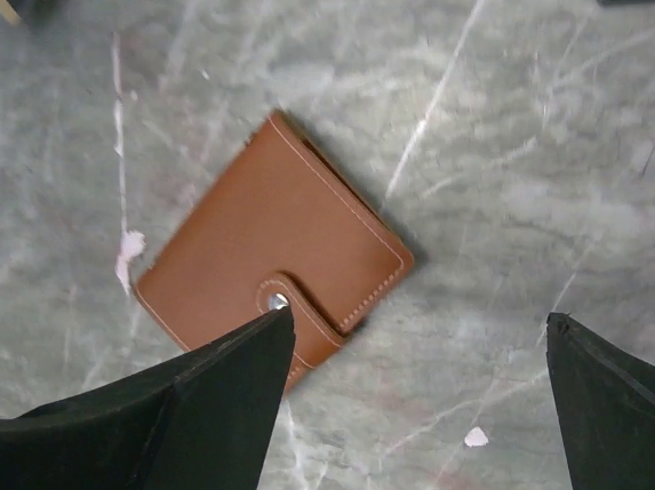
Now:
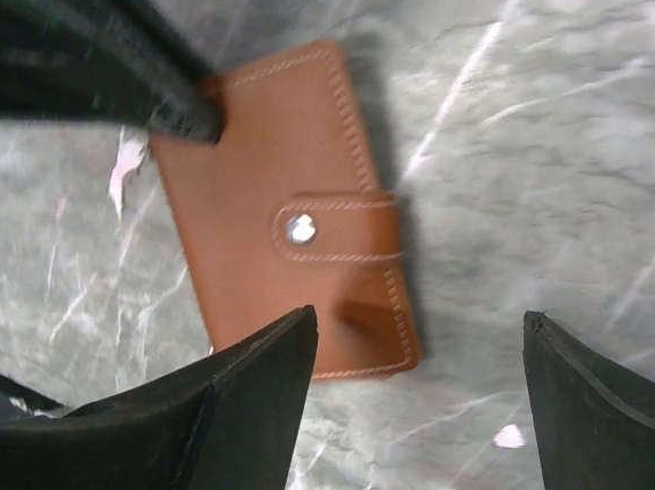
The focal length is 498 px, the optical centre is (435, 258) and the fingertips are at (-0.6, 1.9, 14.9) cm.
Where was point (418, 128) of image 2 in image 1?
[374, 202]
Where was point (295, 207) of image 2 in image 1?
[274, 283]
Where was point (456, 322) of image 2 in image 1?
[422, 350]
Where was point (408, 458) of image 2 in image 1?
[397, 467]
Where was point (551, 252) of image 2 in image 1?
[488, 288]
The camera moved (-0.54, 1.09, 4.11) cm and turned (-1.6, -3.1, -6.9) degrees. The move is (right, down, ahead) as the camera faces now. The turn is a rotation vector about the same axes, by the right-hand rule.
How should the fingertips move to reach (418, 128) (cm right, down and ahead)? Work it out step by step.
Same point in image 1: (374, 202)
Lens distortion: small
Corrected for the turn = (374, 202) rotated by (1.6, 3.1, 6.9) degrees = (409, 183)
Shift in y = 183 - 128 = 55 px
Pixels from centre = 183 - 258 = -75 px
Depth = (focal length * move down - pixels from centre * move ahead) / shift = (498 * 1.09 - (-75) * 4.11) / 55 = (542.82 - (-308.25)) / 55 = 851.07 / 55 = 15.5 cm
Right of the camera = (x - centre x) * depth / focal length = (418 - 435) * 15.5 / 498 = -0.5 cm
Down from the camera = (y - centre y) * depth / focal length = (128 - 258) * 15.5 / 498 = -4.0 cm
Offset = (right, down, depth) - fingertips = (-0.5, -4.0, 15.5) - (-0.6, 1.9, 14.9) = (0.1, -5.9, 0.6) cm
Between the fingers? no
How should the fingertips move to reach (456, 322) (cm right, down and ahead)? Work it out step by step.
Same point in image 1: (422, 350)
Lens distortion: small
Corrected for the turn = (422, 350) rotated by (1.6, 3.1, 6.9) degrees = (439, 335)
Shift in x = 439 - 456 = -17 px
Pixels from centre = 439 - 435 = 4 px
Depth = (focal length * move right - pixels from centre * move ahead) / shift = (498 * (-0.54) - 4 * 4.11) / (-17) = (-268.92 - 16.44) / (-17) = -285.36 / (-17) = 16.8 cm
Right of the camera = (x - centre x) * depth / focal length = (456 - 435) * 16.8 / 498 = 0.7 cm
Down from the camera = (y - centre y) * depth / focal length = (322 - 258) * 16.8 / 498 = 2.2 cm
Offset = (right, down, depth) - fingertips = (0.7, 2.2, 16.8) - (-0.6, 1.9, 14.9) = (1.3, 0.3, 1.9) cm
Between the fingers? maybe
